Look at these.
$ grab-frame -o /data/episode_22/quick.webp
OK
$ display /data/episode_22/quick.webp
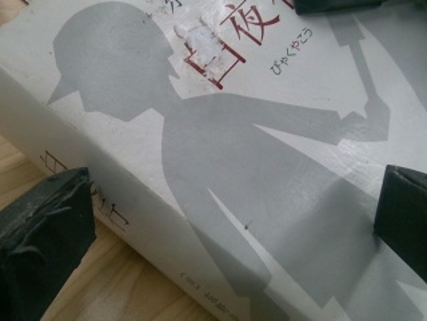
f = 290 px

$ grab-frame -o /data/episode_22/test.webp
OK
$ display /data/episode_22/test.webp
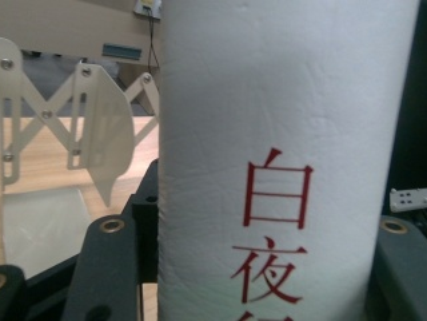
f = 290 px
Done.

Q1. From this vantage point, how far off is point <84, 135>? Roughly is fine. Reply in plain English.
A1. Maybe 33 cm.

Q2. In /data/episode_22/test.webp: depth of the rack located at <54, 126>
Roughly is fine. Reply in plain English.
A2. The rack located at <54, 126> sits about 30 cm away.

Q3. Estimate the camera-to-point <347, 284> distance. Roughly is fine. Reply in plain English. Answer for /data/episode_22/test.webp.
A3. 6 cm from the camera.

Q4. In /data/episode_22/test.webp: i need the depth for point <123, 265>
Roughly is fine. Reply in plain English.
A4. Its depth is about 6 cm.

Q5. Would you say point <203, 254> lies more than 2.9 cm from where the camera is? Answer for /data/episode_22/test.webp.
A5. Yes.

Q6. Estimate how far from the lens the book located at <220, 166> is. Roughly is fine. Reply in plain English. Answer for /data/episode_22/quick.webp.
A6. 9 cm.

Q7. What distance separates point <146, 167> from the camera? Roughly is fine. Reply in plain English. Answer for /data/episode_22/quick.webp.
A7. It's roughly 8 cm from the lens.

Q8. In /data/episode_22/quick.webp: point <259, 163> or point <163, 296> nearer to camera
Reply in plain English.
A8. It's point <259, 163>.

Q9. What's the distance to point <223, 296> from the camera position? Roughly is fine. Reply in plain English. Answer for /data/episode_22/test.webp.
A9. Maybe 6 cm.

